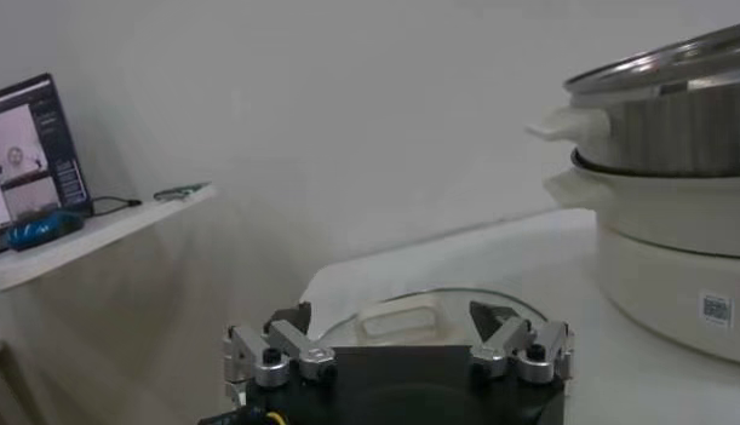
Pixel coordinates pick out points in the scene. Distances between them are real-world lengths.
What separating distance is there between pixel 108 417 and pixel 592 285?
1.12 meters

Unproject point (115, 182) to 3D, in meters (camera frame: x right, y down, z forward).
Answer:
(-0.509, -0.060, 0.792)

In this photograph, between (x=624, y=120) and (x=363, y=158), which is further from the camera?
(x=363, y=158)

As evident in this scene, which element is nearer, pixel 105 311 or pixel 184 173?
pixel 184 173

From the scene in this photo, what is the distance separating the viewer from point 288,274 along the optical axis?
78.5 centimetres

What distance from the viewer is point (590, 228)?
0.56m

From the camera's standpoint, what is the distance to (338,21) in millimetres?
648

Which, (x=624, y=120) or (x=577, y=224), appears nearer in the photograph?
(x=624, y=120)

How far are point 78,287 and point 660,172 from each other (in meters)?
1.06

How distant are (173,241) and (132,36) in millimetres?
387

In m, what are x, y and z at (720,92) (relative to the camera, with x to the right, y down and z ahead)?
(0.201, -0.069, 0.227)

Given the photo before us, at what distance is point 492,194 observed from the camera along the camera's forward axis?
68.4 cm

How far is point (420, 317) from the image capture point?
380 millimetres

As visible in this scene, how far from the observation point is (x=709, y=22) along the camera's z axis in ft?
1.87

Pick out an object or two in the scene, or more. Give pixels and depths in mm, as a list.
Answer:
- cover (428,308): 364 mm

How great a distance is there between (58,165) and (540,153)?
0.83m

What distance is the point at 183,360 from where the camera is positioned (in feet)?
2.89

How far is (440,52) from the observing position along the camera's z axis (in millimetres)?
637
